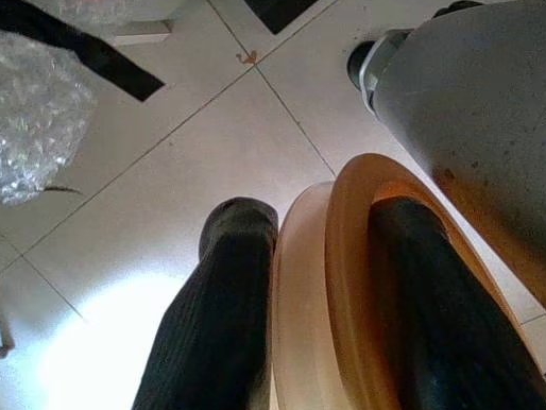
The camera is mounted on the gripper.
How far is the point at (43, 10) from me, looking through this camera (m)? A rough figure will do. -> Approx. 0.17 m
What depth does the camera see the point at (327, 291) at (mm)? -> Approx. 78 mm
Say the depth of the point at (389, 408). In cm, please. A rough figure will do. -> Approx. 7 cm
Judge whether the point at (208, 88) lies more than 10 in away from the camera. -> Yes
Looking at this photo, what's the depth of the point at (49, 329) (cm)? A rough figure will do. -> Approx. 86 cm
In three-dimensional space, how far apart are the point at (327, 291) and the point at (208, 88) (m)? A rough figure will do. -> Approx. 0.59 m
